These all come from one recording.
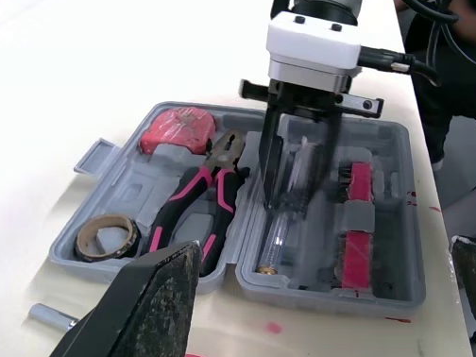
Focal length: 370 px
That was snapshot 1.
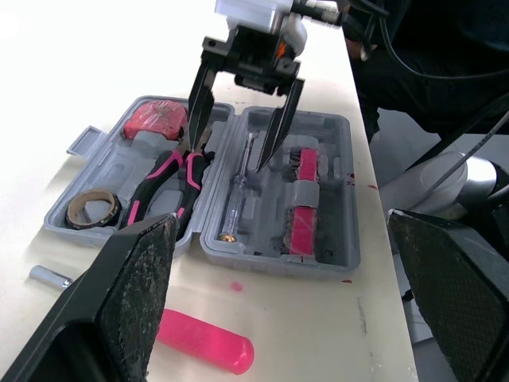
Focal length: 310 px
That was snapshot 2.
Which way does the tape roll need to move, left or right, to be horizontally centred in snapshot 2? right
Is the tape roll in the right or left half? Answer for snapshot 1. left
